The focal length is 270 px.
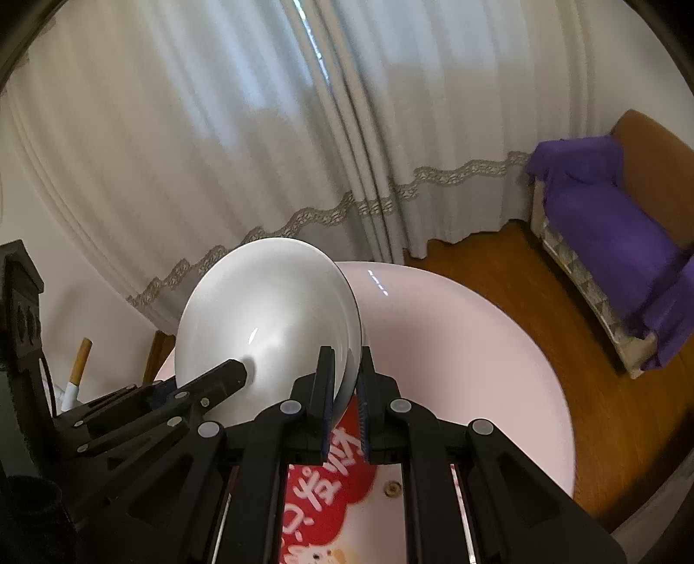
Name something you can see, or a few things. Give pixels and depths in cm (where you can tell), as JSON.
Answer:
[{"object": "purple-covered sofa", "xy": [607, 243]}, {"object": "wooden floor", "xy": [499, 269], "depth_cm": 105.9}]

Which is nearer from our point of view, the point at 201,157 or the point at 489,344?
the point at 489,344

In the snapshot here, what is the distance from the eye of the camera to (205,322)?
0.16m

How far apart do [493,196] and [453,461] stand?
1.24m

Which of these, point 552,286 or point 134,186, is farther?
point 552,286

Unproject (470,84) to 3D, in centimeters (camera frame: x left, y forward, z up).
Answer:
(-45.1, 64.8, 69.3)

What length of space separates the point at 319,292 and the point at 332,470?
184 millimetres

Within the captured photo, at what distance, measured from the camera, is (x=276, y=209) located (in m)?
0.94

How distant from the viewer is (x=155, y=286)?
3.597 feet

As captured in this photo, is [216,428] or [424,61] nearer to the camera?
[216,428]

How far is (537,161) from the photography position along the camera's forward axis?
2.520 feet

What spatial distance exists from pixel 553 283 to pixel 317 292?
3.980 feet

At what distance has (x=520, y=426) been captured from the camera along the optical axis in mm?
181

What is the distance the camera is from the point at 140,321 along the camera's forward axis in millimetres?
1324

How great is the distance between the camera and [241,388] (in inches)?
6.00

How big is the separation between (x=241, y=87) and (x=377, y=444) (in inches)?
35.04

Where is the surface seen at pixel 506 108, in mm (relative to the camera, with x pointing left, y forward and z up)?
(-636, 704, 673)

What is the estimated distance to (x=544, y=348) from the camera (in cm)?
76.7
